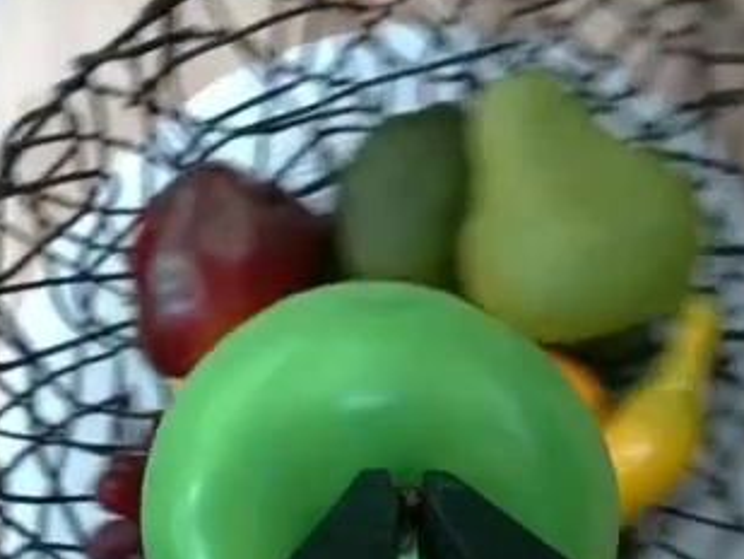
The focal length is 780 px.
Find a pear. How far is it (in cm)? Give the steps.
Pixel: (579, 232)
Edges: (569, 341), (589, 112)
Size in the image = √((589 - 569)² + (341 - 112)²) = 230 px
Physical size ≈ 7.4 cm
Distance = focal length · physical size / size in the image = 780 · 7.4 / 230 = 25.1 cm
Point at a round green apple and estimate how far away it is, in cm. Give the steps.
Pixel: (369, 377)
Edges: (146, 485), (588, 413)
Size in the image = √((588 - 146)² + (485 - 413)²) = 448 px
Physical size ≈ 6.8 cm
Distance = focal length · physical size / size in the image = 780 · 6.8 / 448 = 11.8 cm
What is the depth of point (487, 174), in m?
0.257
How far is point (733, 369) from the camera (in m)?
0.299
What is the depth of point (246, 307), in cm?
29.0
